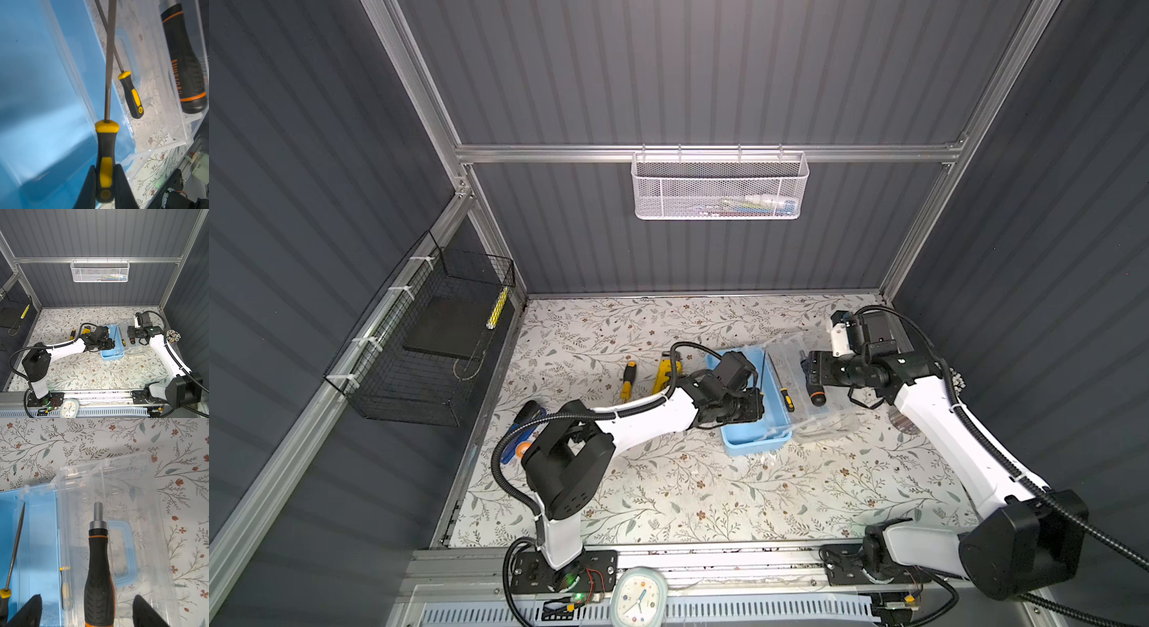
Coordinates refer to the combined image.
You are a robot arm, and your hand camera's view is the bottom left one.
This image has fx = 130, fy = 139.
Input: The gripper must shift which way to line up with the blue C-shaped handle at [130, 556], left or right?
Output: That's right.
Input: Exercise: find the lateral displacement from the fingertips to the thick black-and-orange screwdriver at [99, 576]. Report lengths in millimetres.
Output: Roughly 15 millimetres right.
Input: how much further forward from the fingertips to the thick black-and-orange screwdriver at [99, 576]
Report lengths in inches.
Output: 1.7 inches.
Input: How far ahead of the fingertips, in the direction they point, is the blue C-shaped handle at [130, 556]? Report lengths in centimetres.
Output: That'd be 15.2 centimetres.
